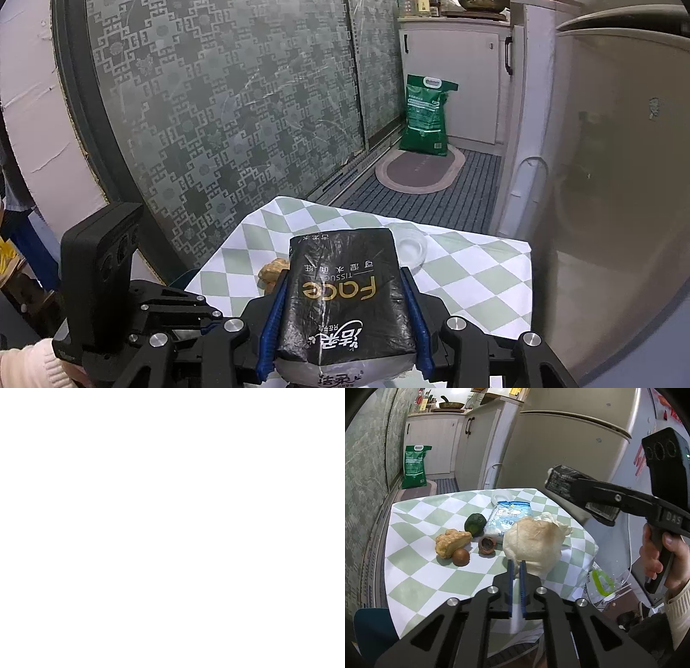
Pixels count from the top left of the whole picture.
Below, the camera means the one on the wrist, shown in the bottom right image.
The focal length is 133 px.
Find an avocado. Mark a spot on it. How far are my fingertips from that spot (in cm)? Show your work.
Where the fingertips would meet: pixel (516, 564), depth ≈ 13.1 cm
Avocado: pixel (475, 523), depth ≈ 15.7 cm
Forward = object depth - fingertip depth = 15.7 - 13.1 = 2.6 cm
Right of the fingertips ≈ -4.9 cm
Down from the fingertips ≈ -4.4 cm
Total distance = √(forward² + right² + down²) = √(2.6² + (-4.9)² + (-4.4)²) = 7.1 cm
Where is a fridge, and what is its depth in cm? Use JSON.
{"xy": [559, 441], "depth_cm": 25.5}
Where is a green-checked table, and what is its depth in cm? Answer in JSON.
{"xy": [416, 538], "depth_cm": 11.5}
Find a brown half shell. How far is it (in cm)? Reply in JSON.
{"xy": [486, 544], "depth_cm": 14.9}
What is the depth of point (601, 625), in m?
0.04
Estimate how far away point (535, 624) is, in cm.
11.0
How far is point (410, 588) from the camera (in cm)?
7.8
